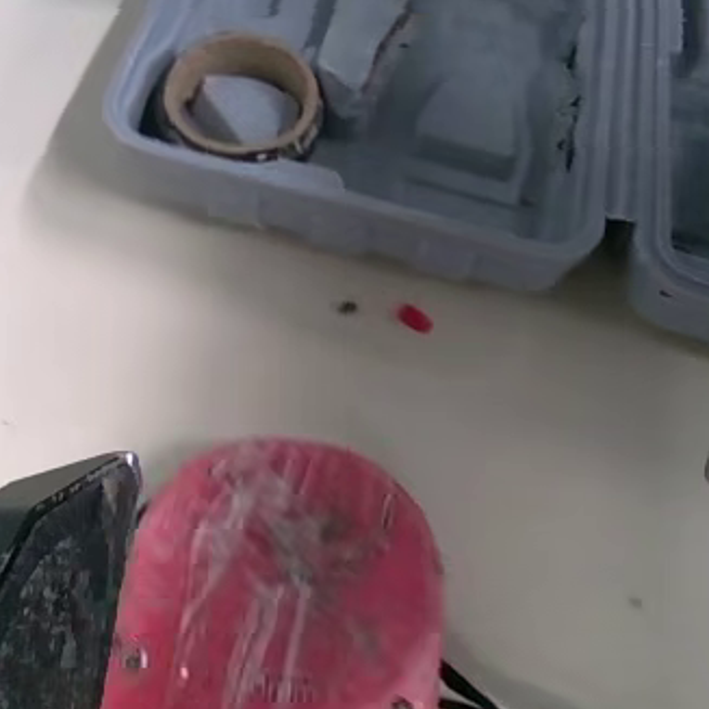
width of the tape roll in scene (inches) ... 1.5
